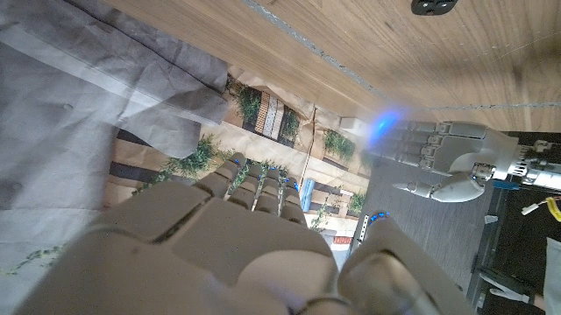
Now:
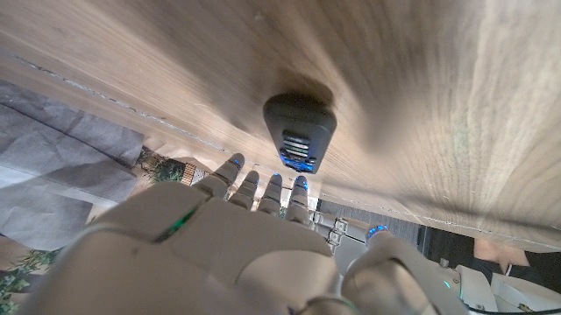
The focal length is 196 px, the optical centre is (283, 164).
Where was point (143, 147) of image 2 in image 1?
[228, 74]
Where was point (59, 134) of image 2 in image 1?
[168, 64]
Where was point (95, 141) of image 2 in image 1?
[192, 70]
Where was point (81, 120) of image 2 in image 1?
[180, 50]
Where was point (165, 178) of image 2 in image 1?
[248, 103]
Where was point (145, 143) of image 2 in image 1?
[229, 71]
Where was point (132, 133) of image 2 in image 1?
[218, 61]
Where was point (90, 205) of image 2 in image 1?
[199, 124]
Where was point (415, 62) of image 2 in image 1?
out of view
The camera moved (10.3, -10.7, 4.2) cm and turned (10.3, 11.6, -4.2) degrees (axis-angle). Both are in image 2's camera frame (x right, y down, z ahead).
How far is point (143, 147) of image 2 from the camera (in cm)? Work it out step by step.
In image 1: (228, 74)
Lens distortion: small, but non-square pixels can throw off triangulation
Estimated depth ≈ 49.1 cm
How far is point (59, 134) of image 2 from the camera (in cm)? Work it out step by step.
In image 1: (168, 64)
Lens distortion: small, but non-square pixels can throw off triangulation
Estimated depth ≈ 40.1 cm
